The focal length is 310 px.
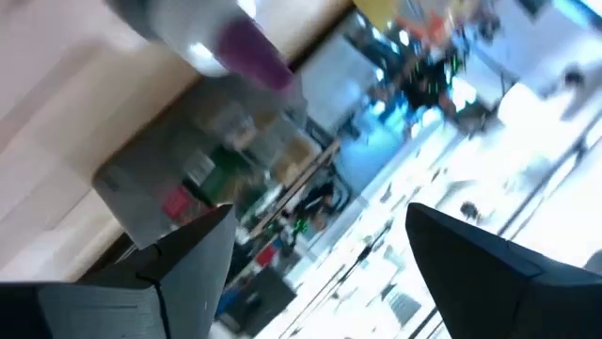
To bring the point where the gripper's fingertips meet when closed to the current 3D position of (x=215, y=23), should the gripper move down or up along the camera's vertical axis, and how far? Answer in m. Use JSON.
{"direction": "up", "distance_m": 0.097}

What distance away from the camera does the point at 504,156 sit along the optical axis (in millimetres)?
3111

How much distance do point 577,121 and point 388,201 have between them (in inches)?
76.94

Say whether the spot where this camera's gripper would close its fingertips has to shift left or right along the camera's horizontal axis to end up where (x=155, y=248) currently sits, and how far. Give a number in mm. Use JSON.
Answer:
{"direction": "left", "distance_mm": 44}

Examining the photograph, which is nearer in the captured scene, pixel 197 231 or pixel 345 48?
pixel 197 231

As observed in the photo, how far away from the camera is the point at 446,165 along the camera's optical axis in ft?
10.574

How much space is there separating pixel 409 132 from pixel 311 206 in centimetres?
132.5

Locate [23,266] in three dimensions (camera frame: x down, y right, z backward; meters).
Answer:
(0.084, -0.242, -0.262)

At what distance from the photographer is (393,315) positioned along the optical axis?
314.2 cm

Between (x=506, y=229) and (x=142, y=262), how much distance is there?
3699 mm

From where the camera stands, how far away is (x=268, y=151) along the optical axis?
31.5 cm

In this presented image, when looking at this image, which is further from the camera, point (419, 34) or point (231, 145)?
point (419, 34)

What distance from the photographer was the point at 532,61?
118.96 inches

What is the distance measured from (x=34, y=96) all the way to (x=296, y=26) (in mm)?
262

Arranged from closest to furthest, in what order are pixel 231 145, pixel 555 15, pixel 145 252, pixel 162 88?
pixel 145 252 < pixel 162 88 < pixel 231 145 < pixel 555 15

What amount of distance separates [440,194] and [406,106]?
1002mm

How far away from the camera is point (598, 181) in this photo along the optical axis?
9.170 ft

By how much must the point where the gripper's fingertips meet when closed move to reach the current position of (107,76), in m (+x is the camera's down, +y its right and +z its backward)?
(-0.077, -0.132, -0.079)

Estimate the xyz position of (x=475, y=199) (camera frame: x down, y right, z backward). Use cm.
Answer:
(30.9, 183.7, -318.8)

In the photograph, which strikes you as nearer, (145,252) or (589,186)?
(145,252)

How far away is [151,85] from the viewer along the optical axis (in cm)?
22.6

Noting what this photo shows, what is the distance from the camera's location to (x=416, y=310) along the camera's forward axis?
10.207 feet

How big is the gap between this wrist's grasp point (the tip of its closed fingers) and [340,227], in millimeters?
3256

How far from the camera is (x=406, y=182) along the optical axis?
3.271 metres

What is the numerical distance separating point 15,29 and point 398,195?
132.17 inches

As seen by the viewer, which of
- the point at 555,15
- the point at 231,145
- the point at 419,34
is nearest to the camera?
the point at 231,145

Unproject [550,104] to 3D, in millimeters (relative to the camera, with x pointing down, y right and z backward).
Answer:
(-641, 2468, -2976)
